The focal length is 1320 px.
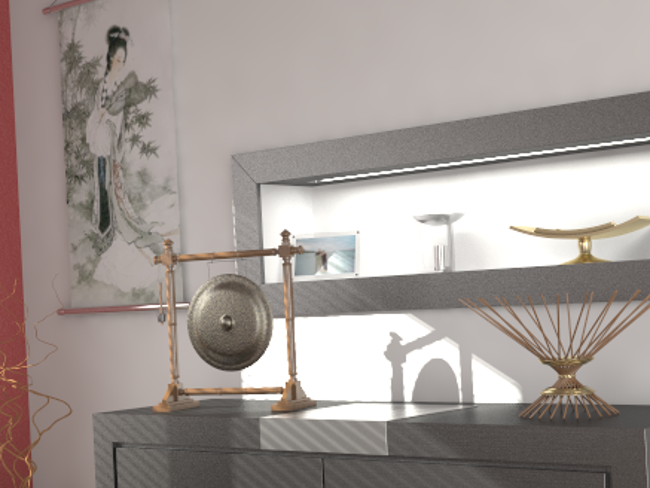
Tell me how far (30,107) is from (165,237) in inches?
34.2

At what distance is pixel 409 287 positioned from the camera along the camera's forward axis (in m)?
3.73

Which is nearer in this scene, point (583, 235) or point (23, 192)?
point (583, 235)

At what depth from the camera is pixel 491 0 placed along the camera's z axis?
359 centimetres

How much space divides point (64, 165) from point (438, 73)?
1.61 metres

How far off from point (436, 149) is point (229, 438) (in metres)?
0.98

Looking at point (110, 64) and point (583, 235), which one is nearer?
point (583, 235)

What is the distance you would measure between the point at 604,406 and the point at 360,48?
1.29 m

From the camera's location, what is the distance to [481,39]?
11.8 feet

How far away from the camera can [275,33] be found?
4068mm

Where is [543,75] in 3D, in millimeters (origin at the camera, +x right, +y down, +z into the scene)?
(567, -438, 3488)

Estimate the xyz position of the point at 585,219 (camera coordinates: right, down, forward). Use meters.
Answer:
(0.72, -0.07, 3.69)

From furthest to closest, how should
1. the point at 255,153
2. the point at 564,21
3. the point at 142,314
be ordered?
1. the point at 142,314
2. the point at 255,153
3. the point at 564,21

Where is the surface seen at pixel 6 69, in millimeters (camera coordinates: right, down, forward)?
(-1179, -647, 4860)

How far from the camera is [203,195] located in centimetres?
426

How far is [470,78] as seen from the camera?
143 inches

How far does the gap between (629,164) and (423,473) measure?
1.11 metres

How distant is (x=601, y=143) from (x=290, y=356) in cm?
100

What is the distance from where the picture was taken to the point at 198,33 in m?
4.28

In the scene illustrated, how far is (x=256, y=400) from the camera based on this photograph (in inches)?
156

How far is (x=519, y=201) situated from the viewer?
150 inches

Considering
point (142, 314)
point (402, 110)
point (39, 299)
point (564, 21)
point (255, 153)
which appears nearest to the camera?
point (564, 21)

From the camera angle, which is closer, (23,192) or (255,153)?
(255,153)
